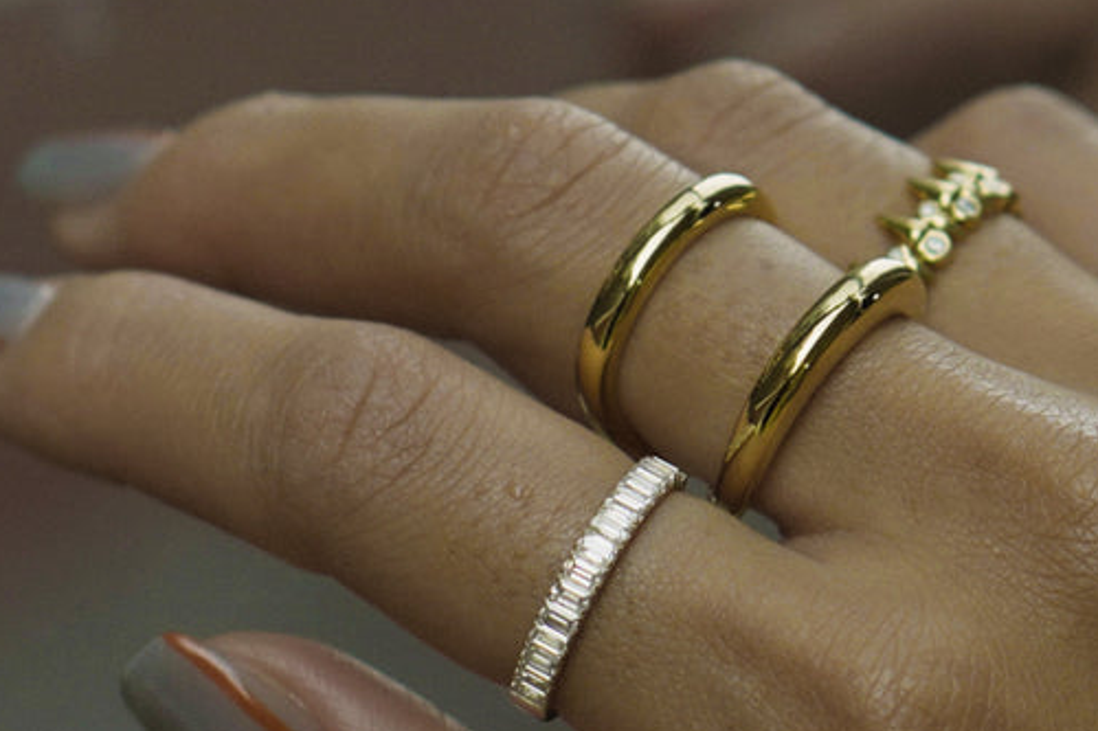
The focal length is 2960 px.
So how far is the gold cluster ring at (947, 211) from the gold ring at (644, 282)? Answer: 24 mm
Tell me how far into the scene the gold ring at (644, 282) sits, measured from the camera. Answer: 196 mm
